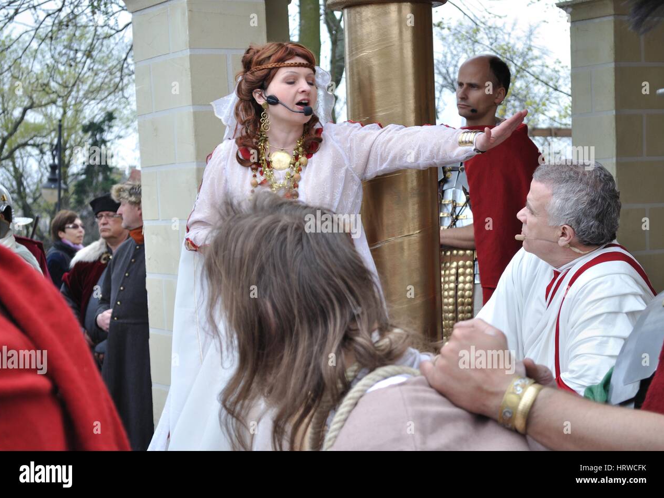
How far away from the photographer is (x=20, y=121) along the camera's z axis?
15.3 m

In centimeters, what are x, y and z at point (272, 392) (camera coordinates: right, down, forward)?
(-11, 26, 151)

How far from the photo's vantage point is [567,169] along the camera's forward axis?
118 inches

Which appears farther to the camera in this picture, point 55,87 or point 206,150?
point 55,87

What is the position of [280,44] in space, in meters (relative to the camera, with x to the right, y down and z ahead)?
(-0.21, -0.81, 3.37)

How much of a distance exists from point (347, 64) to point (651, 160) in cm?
194

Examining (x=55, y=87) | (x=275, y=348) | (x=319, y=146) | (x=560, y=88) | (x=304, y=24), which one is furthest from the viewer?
(x=55, y=87)

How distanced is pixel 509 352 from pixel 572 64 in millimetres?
3567

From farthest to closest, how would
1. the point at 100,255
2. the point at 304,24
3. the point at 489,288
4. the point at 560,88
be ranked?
the point at 560,88 → the point at 304,24 → the point at 100,255 → the point at 489,288

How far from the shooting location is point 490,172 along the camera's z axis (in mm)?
4085

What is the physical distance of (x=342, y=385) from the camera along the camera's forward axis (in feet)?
4.76

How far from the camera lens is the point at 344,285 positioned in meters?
1.51

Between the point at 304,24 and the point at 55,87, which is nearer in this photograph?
the point at 304,24

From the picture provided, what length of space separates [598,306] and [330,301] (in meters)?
1.46

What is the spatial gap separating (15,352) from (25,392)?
5cm

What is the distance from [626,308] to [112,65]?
31.2 ft

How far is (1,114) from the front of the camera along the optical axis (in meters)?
13.8

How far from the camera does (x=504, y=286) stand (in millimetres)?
3269

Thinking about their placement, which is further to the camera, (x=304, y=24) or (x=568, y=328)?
(x=304, y=24)

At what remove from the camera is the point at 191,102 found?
389 centimetres

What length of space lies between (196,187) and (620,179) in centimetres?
226

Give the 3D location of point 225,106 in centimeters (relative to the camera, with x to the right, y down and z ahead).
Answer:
(-44, -59, 352)

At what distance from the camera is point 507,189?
4050mm
